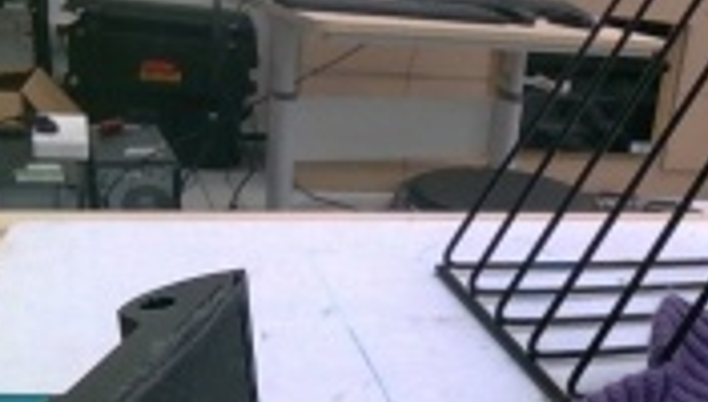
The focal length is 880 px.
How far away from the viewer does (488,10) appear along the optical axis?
1828 millimetres

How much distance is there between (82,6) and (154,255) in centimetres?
259.5

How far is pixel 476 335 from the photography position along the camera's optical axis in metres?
0.344

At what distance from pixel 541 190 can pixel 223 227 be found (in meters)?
1.044

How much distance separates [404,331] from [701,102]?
2909 millimetres

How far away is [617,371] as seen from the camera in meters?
0.317

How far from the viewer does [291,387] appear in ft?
0.980

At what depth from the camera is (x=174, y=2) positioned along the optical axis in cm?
309.7

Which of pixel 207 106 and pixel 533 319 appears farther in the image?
pixel 207 106

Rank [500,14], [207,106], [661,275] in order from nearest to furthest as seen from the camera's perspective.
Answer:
[661,275], [500,14], [207,106]

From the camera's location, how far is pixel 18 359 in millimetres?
312

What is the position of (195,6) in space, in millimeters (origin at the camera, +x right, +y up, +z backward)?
(-502, 636, -3083)

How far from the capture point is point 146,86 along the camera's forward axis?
9.386 feet

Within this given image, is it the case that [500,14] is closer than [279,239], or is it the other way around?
[279,239]

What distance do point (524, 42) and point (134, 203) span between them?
2.598 feet

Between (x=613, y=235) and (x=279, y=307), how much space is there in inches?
8.11

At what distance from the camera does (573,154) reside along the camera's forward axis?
2984mm

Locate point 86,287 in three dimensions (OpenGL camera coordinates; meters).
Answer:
(-0.105, -0.036, -0.370)

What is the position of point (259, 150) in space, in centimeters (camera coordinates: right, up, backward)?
(-28.9, 15.6, -294.7)

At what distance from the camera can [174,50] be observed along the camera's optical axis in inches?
111.27

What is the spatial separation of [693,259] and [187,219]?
0.264 metres

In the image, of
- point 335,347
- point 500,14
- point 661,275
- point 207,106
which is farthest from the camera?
point 207,106
